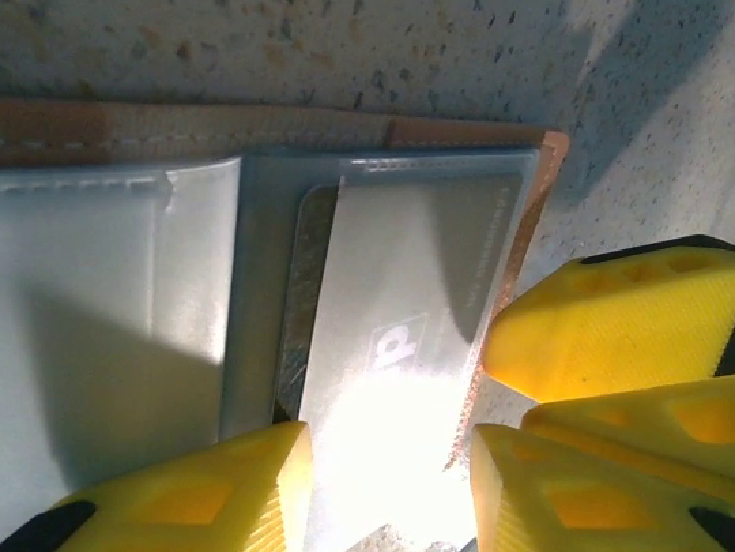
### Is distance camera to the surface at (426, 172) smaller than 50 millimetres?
Nope.

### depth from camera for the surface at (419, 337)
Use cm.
11.4

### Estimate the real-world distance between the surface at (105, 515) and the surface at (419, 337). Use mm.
68

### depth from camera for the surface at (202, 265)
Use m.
0.072

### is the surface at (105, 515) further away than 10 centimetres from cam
Nope.

